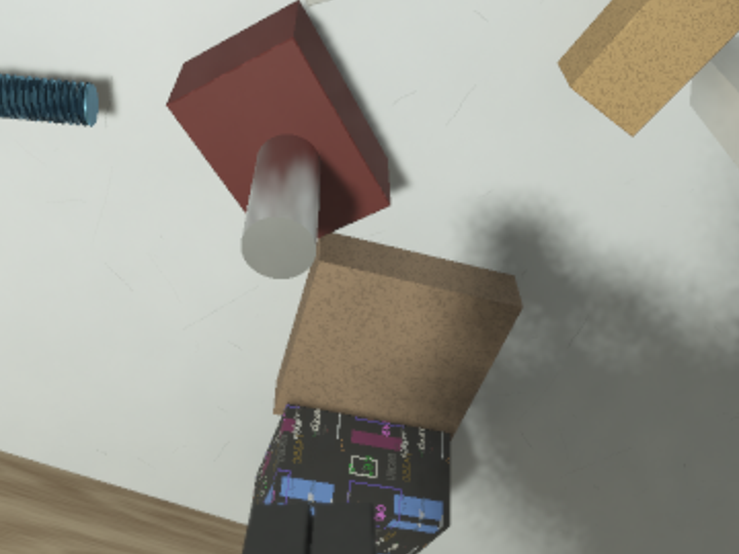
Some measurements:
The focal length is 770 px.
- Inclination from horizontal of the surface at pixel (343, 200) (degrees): 0
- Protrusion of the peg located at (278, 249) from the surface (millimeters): 54
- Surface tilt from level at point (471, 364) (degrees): 0
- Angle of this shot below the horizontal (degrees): 53
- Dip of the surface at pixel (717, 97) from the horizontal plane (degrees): 90
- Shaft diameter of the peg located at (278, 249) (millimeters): 23
